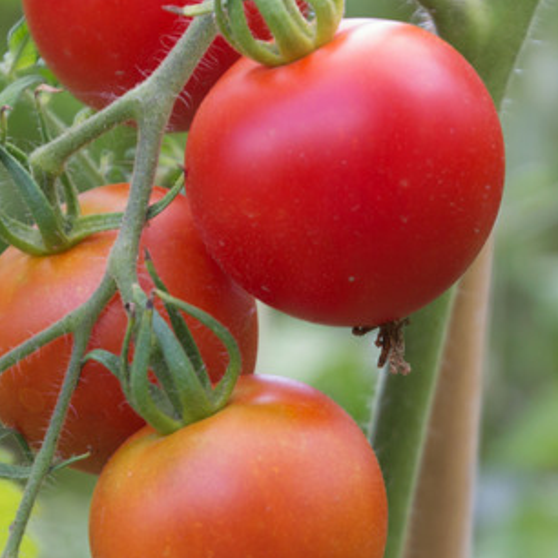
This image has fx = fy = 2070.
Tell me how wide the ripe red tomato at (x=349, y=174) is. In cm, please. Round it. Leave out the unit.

6

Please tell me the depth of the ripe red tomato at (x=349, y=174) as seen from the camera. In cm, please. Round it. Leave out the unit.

39

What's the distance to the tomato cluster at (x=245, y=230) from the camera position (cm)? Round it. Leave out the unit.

40

